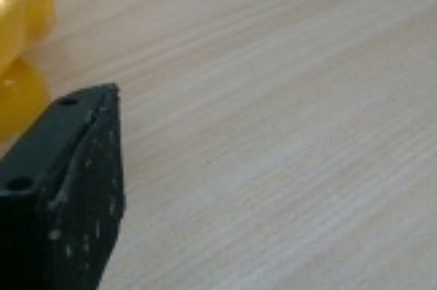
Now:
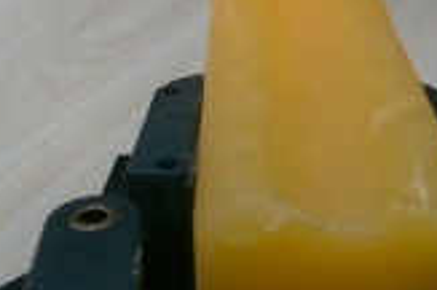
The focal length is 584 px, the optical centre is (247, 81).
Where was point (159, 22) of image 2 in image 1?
out of view
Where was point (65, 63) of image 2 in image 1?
out of view
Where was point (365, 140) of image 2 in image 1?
out of view
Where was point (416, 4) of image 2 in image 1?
out of view
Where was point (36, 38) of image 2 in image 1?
out of view
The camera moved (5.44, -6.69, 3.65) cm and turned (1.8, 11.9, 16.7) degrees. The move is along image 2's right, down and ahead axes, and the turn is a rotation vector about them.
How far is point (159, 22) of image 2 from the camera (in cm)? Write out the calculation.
Same point in image 1: out of view, so can't triangulate
Depth ≈ 28.2 cm
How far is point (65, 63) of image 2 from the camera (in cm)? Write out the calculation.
Same point in image 1: out of view, so can't triangulate
Depth ≈ 25.7 cm
